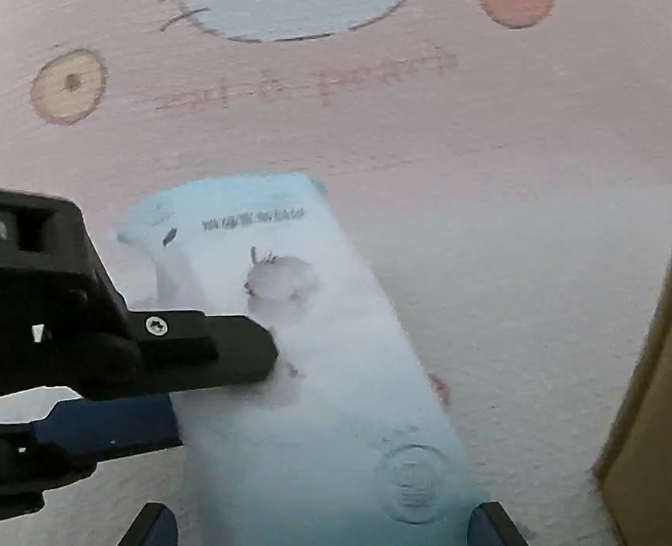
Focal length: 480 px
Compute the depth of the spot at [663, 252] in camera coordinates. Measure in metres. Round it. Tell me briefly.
The spot at [663, 252] has a depth from the camera of 0.30 metres.
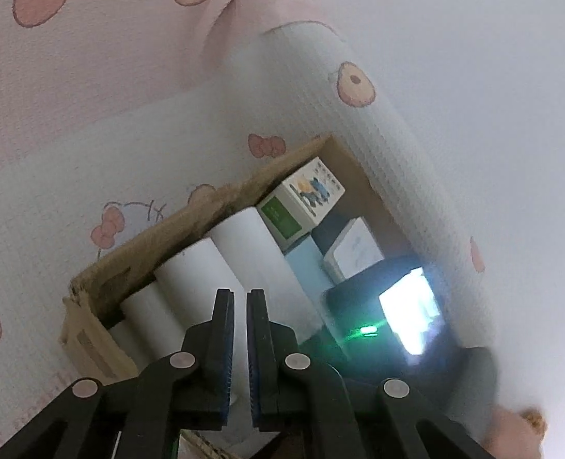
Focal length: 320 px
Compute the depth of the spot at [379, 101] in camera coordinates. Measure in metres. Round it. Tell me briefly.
The spot at [379, 101] has a depth from the camera of 0.37 metres.
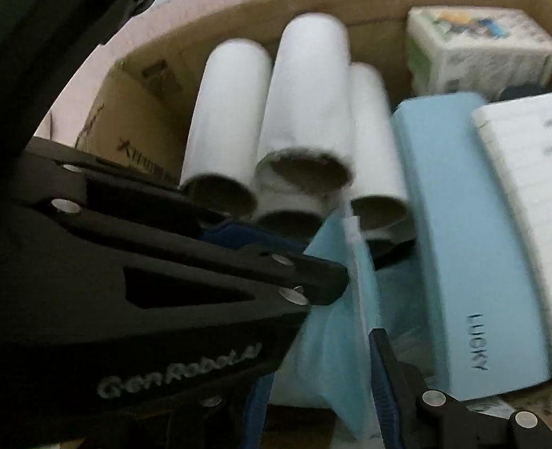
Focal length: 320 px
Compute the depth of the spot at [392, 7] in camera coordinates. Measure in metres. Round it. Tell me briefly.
The spot at [392, 7] has a depth from the camera of 0.19 metres.
